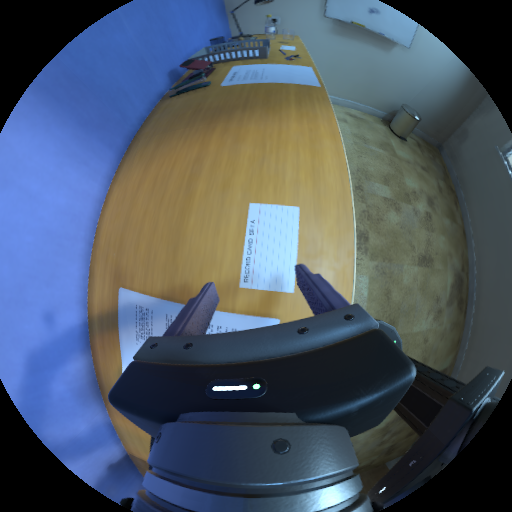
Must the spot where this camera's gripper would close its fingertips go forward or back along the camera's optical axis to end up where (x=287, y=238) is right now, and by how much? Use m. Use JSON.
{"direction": "forward", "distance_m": 0.057}

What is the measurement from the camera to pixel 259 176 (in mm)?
261

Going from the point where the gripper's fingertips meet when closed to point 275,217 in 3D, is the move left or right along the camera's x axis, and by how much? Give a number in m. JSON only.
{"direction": "right", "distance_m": 0.029}

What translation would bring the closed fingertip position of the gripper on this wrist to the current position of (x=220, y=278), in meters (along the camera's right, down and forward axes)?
(-0.051, 0.002, 0.058)

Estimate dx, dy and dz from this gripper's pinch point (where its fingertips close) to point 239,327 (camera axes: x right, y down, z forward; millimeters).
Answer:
(-23, 71, 43)

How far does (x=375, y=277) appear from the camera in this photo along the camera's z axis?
91.2 centimetres

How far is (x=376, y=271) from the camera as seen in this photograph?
91.7cm

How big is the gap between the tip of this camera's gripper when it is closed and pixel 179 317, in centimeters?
9.1

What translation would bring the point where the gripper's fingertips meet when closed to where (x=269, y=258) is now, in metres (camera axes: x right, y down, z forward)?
(0.019, -0.027, 0.056)

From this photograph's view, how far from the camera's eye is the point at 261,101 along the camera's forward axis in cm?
29.7

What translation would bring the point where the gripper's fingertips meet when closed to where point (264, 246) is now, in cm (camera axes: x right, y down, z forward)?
(1.2, -4.4, 5.9)

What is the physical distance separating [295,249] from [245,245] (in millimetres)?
72

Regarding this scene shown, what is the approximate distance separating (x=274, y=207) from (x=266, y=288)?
12.0cm

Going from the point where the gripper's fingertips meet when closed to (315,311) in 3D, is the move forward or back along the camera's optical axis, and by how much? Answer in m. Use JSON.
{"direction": "back", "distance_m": 0.067}

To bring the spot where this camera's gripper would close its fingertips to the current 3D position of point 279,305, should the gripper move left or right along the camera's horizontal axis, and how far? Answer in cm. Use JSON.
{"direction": "right", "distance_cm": 3.3}

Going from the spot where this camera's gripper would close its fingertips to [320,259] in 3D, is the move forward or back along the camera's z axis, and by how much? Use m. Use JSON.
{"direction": "forward", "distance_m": 0.049}

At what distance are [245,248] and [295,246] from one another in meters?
0.071

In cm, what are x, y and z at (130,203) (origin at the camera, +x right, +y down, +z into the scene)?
(-26.6, -11.1, 28.2)

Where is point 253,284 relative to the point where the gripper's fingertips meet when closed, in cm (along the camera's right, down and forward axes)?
(-0.3, 0.9, 5.2)

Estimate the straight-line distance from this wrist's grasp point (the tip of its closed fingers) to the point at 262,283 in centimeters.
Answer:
5.3
